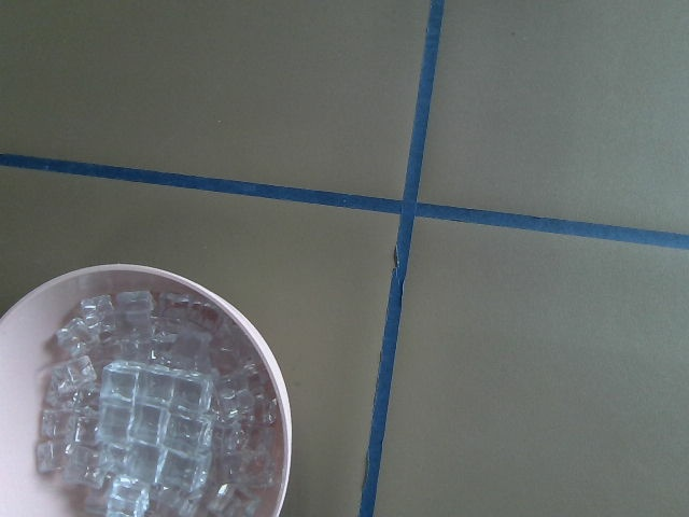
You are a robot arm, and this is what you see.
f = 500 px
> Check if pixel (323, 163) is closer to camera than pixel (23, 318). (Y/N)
N
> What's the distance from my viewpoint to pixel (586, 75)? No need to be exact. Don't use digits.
Thirty-five centimetres
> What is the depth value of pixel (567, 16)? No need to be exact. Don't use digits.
Thirty-six centimetres
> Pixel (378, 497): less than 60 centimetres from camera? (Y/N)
Y
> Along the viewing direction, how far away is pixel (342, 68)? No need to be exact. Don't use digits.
Thirty-seven centimetres
